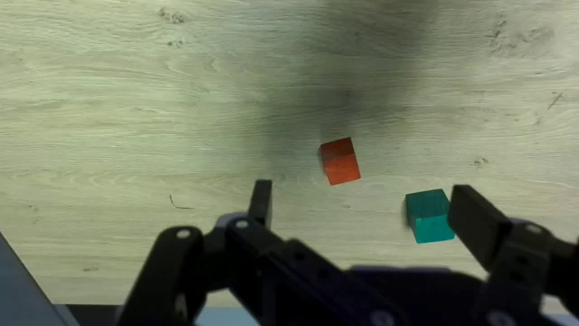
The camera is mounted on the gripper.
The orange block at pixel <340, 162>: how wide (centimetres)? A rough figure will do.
Around 4 cm.
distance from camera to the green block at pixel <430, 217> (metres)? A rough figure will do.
Around 0.43 m.
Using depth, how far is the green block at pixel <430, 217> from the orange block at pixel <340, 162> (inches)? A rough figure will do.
Around 6 in.
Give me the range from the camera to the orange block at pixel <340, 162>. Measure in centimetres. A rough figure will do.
Around 41 cm.
